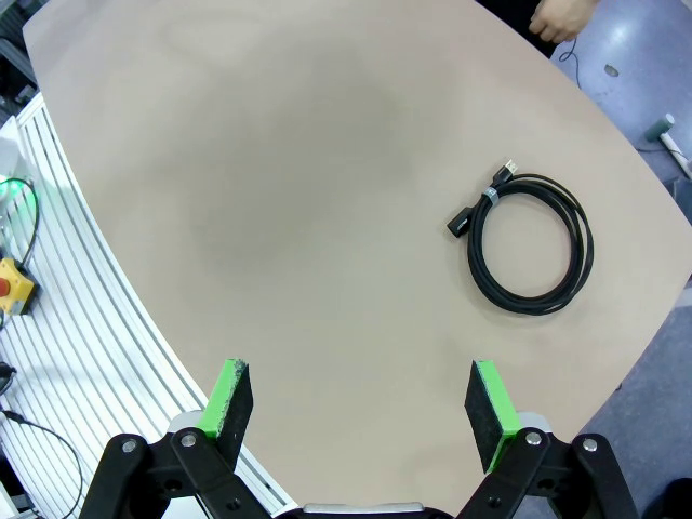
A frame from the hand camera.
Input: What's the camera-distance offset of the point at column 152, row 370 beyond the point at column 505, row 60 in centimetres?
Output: 9.5 centimeters
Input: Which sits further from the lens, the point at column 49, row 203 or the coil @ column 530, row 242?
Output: The point at column 49, row 203
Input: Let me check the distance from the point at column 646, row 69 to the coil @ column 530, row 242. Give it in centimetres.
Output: 197.3 centimeters
